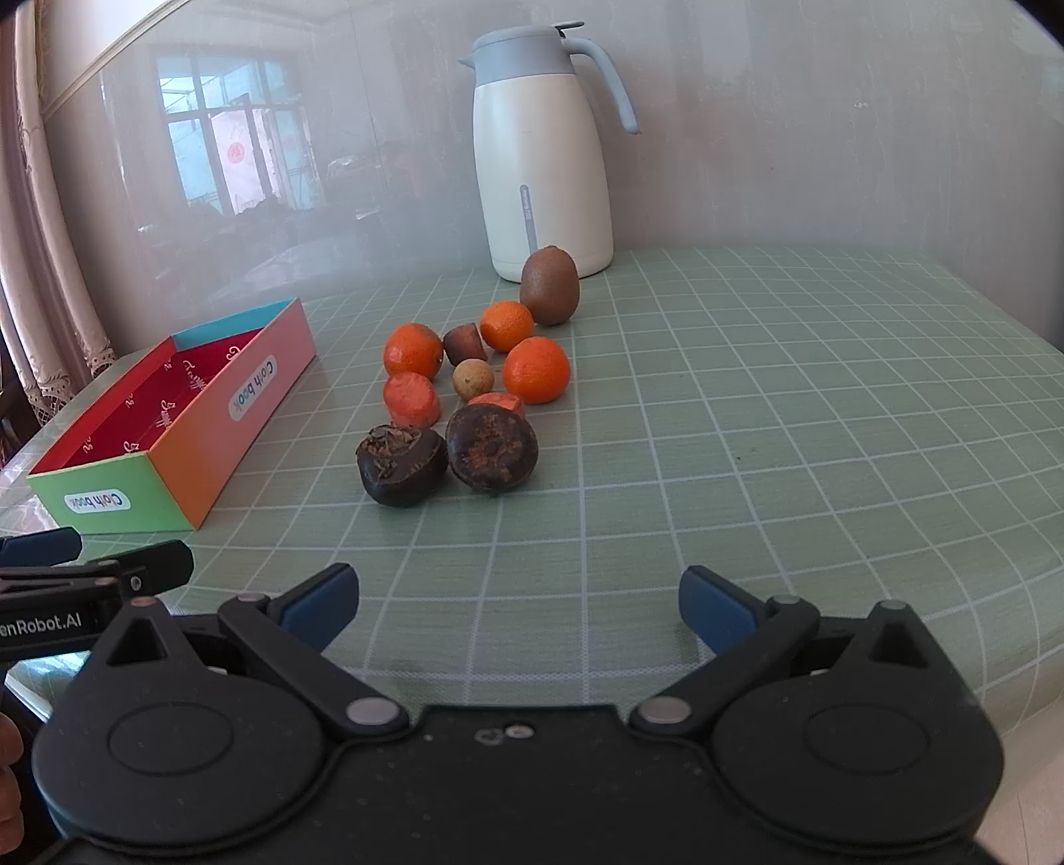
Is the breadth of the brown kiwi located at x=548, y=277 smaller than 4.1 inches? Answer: yes
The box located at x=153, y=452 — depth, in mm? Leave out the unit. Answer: 209
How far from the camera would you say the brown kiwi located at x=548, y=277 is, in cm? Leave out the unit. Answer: 35.0
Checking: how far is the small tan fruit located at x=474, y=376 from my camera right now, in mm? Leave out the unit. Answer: 291
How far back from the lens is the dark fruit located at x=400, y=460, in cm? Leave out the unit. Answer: 22.4
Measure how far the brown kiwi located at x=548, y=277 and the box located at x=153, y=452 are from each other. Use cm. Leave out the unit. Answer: 28.7
